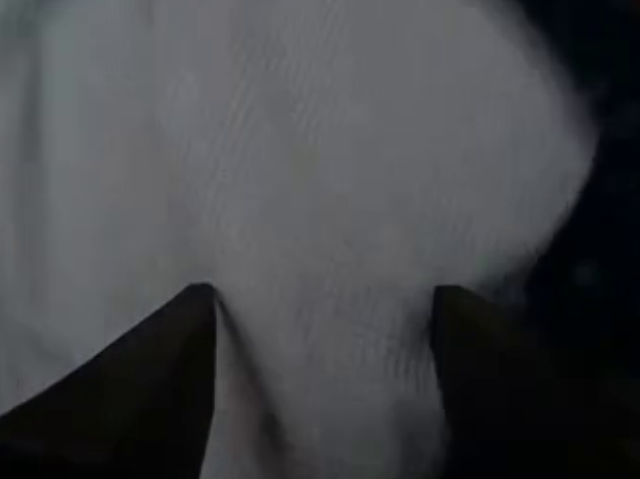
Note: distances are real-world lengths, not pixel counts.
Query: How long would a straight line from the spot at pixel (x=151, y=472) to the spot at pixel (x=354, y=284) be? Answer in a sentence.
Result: The distance separating the spot at pixel (x=151, y=472) and the spot at pixel (x=354, y=284) is roughly 5.9 centimeters.
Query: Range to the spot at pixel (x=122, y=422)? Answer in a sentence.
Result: The camera depth at the spot at pixel (x=122, y=422) is 6.1 centimeters.
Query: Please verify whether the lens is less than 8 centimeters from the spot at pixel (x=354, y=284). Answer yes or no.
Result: No
